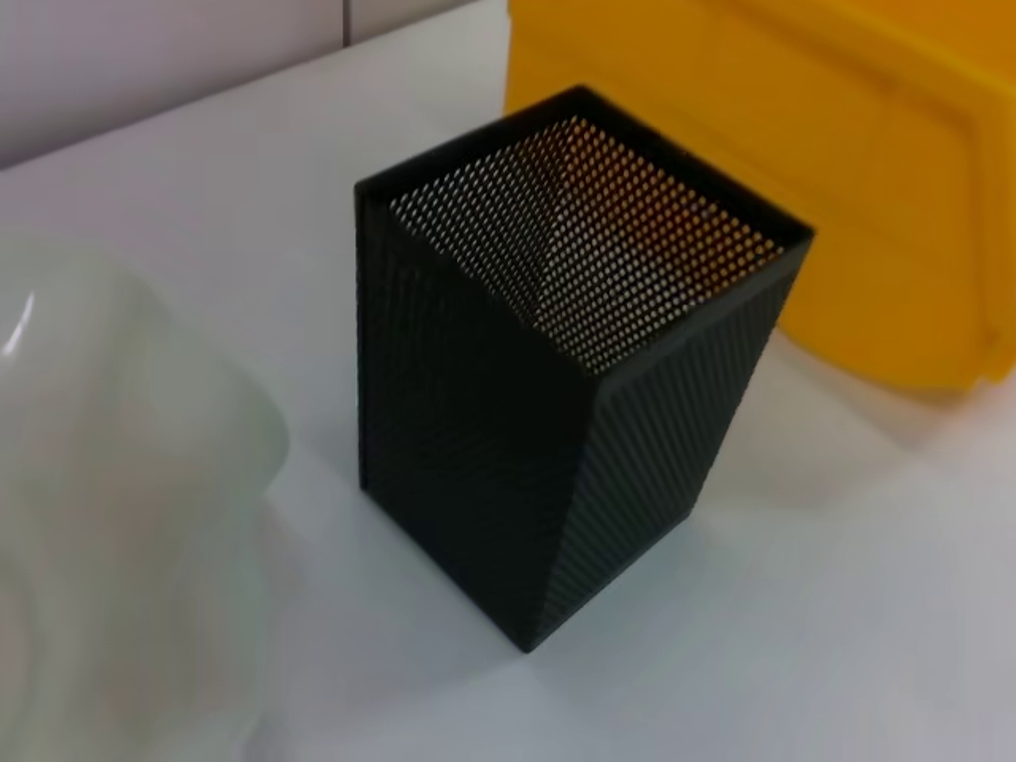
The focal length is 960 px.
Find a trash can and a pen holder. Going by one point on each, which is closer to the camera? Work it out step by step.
Trash can: at (826, 177), depth ≈ 29.6 cm
Pen holder: at (572, 431), depth ≈ 18.8 cm
Comparison: 18.8 < 29.6
Answer: pen holder
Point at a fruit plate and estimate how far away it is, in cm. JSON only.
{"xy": [111, 526], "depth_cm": 25.6}
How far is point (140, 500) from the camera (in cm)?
25.3
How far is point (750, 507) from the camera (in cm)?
29.6
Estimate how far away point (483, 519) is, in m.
0.23
